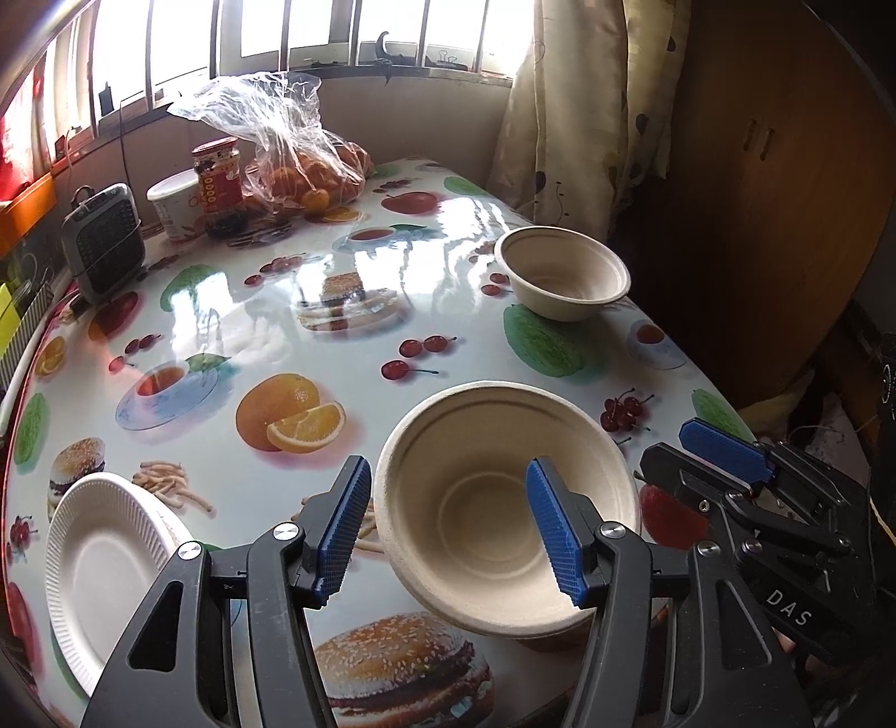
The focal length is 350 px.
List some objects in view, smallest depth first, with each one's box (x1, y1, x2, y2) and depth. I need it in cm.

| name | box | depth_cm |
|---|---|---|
| orange fruit | [267, 402, 346, 454] | 21.2 |
| orange fruit | [235, 374, 320, 451] | 22.5 |
| glass jar | [192, 137, 248, 237] | 29.1 |
| white plastic tub | [147, 169, 204, 242] | 31.2 |
| clear plastic bag | [169, 72, 372, 215] | 37.6 |
| orange fruit | [270, 167, 308, 198] | 37.8 |
| orange fruit | [302, 161, 338, 189] | 39.0 |
| orange fruit | [301, 189, 330, 216] | 40.1 |
| orange fruit | [340, 175, 363, 203] | 42.6 |
| orange fruit | [336, 145, 363, 174] | 42.8 |

